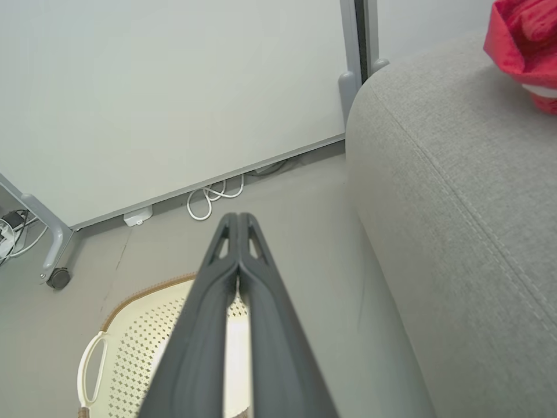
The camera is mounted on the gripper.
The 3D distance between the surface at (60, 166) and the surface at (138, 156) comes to two hundred twenty-two millimetres.
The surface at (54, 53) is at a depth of five hundred twenty-two millimetres.
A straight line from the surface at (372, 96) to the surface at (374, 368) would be four hundred eleven millimetres long.
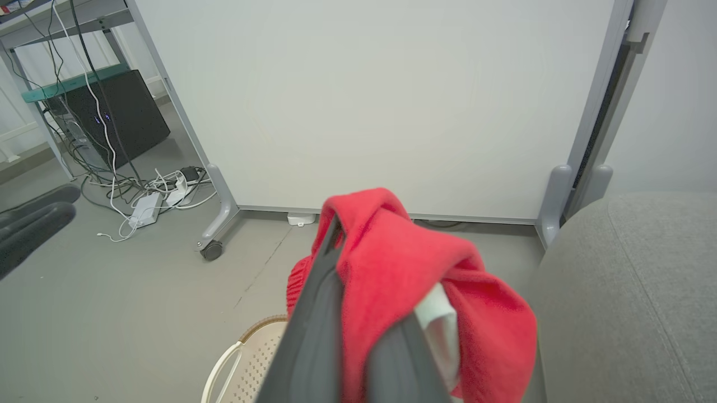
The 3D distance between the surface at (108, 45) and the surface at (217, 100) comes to one thousand seven hundred eighty-eight millimetres.
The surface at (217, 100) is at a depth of seven hundred one millimetres.
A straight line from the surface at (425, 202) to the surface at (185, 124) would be seven hundred fifteen millimetres long.
